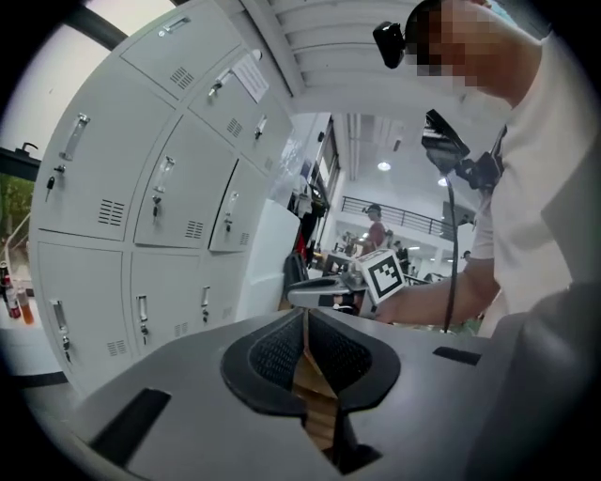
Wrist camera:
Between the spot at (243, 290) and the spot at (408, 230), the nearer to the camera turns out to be the spot at (243, 290).
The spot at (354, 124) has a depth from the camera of 3.53 m.
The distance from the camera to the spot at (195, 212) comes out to 0.45 m.
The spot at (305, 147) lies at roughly 1.98 m from the camera.
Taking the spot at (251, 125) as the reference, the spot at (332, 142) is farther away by 3.79 m.
